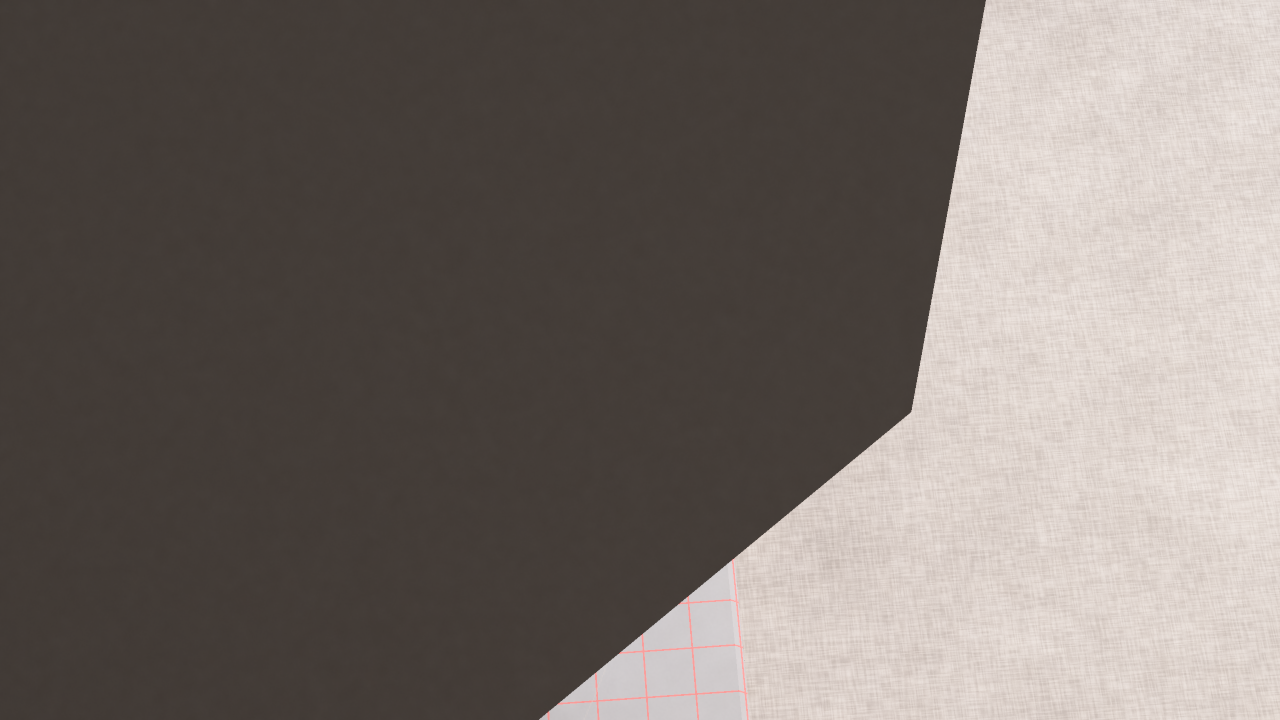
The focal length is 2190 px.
Q: I want to know how far the spot at <642, 630> is from the camera.
A: 407 mm
Q: Camera-to-spot at <556, 610> range?
A: 368 mm
Q: Can you tell me whether the spot at <645, 640> or the spot at <277, 59> is closer to the camera?
A: the spot at <277, 59>
Q: For this image, is the spot at <554, 713> less than 910 mm away from the camera?
A: yes
Q: camera to the spot at <886, 368> distance pls
A: 402 mm
Q: how far away is the spot at <626, 597> from the camera in this shot
A: 388 mm
Q: How far do you reckon the spot at <556, 610> is from the spot at <277, 59>?
A: 173 mm
